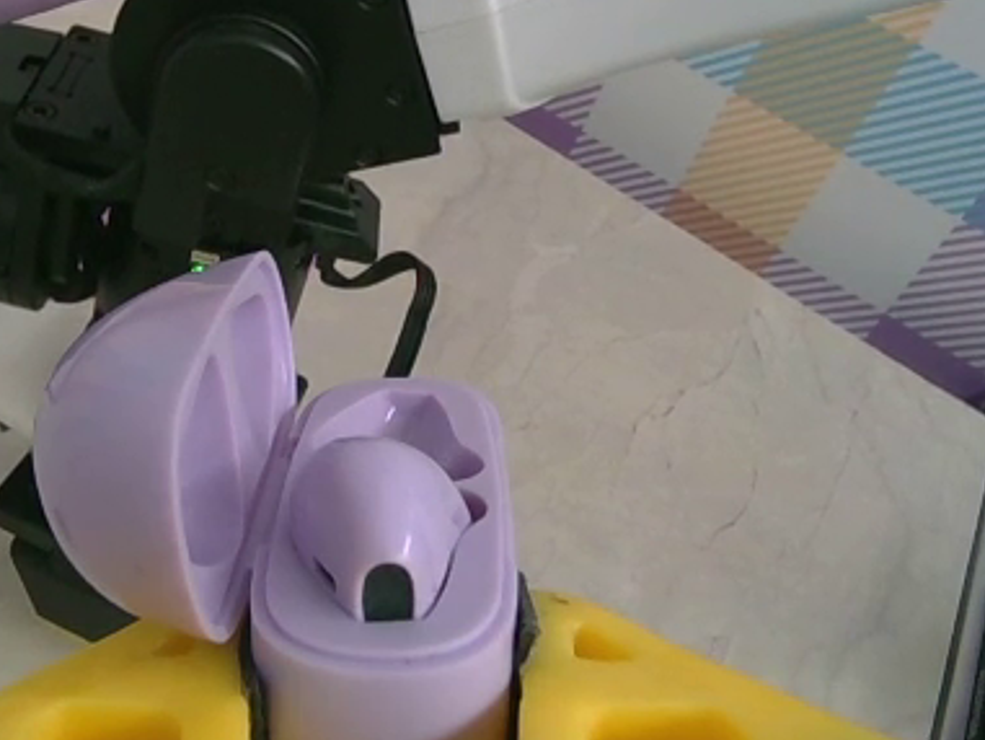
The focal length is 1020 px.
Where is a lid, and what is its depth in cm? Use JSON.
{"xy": [169, 402], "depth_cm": 7.0}
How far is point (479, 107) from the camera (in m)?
0.217
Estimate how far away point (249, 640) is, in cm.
7.5
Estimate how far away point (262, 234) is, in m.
0.231
